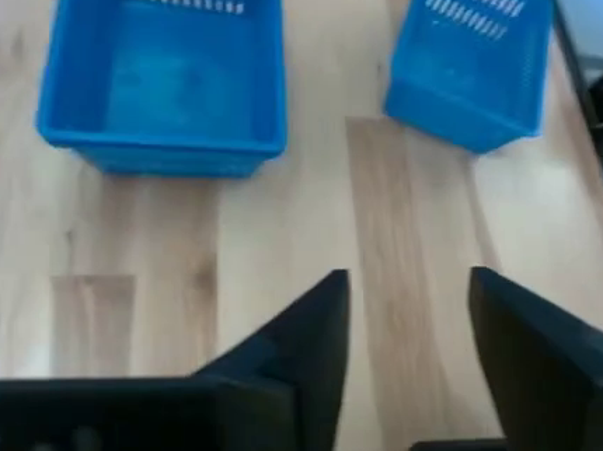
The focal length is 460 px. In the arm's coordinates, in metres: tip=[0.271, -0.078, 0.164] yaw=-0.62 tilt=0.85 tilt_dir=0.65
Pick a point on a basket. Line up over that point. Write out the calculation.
Basket: at (161, 100)
Going straight down, the gripper lands at: (290, 371)
Offset right in the picture ≈ -0.097 m
Offset up in the picture ≈ 0.162 m
Picture right, in the arm's axes = (cos(yaw), sin(yaw)) = (cos(-0.62), sin(-0.62)) = (0.814, -0.581)
Picture up, in the arm's axes = (-sin(yaw), cos(yaw)) = (0.581, 0.814)
Move = offset right * picture right + offset up * picture up = -0.097 * (0.814, -0.581) + 0.162 * (0.581, 0.814) = (0.015, 0.188) m
Goal = tip + move = (0.271, -0.078) + (0.015, 0.188) = (0.286, 0.110) m
Distance to move = sqrt(0.015^2 + 0.188^2) = 0.189 m
Lined up before moving (within 0.02 m)? 0.189 >= 0.02, so no
